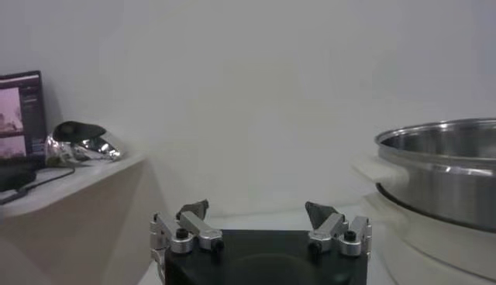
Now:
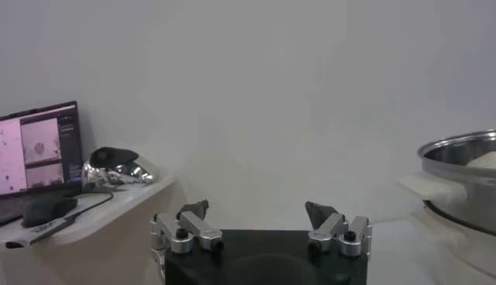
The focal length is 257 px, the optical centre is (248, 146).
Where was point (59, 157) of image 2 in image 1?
[19, 129]
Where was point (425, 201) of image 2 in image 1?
[376, 184]
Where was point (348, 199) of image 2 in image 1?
[314, 183]
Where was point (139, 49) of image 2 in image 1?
[110, 19]
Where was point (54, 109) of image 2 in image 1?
[15, 78]
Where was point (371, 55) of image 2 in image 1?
[345, 42]
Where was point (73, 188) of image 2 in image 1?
[35, 162]
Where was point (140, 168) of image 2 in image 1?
[108, 145]
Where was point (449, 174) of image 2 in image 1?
[397, 159]
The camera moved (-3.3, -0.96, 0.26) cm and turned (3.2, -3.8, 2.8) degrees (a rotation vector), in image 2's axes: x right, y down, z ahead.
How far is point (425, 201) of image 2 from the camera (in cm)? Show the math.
Match in image 1: (376, 184)
Lens distortion: small
With the camera's turn undone = (376, 184) rotated by (-3.2, 3.8, -2.8) degrees = (402, 193)
Shift in x = 402 − 425 = -23 px
Pixels from centre = 402 − 248 = 154 px
Depth = (focal length × move right − pixels from centre × move ahead) ÷ shift = (257 × (-3.3) − 154 × 0.26) ÷ (-23) = (-848.1 − 40.04) ÷ (-23) = -888.14 ÷ (-23) = 38.6 cm
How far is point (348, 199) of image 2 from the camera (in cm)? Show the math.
Match in image 1: (314, 183)
Lens distortion: small
With the camera's turn undone = (314, 183) rotated by (-3.2, 3.8, -2.8) degrees = (335, 195)
Shift in x = 335 − 348 = -13 px
Pixels from centre = 335 − 248 = 87 px
Depth = (focal length × move right − pixels from centre × move ahead) ÷ shift = (257 × (-3.3) − 87 × 0.26) ÷ (-13) = (-848.1 − 22.62) ÷ (-13) = -870.72 ÷ (-13) = 67.0 cm
